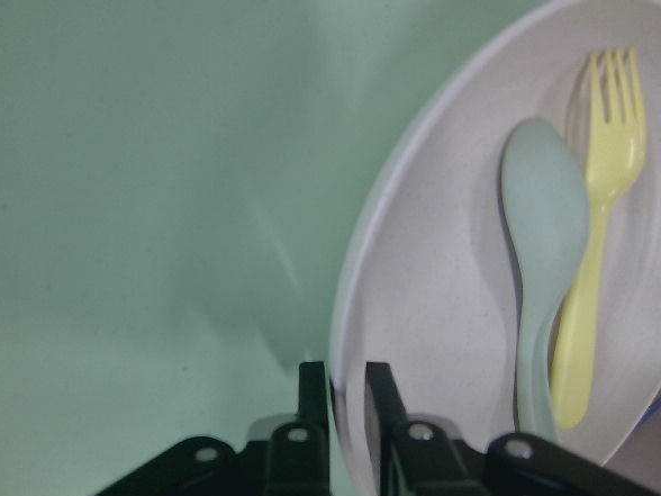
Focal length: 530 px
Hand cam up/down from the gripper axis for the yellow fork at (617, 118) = up
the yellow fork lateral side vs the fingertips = right
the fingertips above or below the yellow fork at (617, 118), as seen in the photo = below
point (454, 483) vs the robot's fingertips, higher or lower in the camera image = lower
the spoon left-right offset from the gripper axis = right 0.071 m
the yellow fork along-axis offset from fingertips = 0.049 m
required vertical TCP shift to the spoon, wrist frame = up 0.057 m
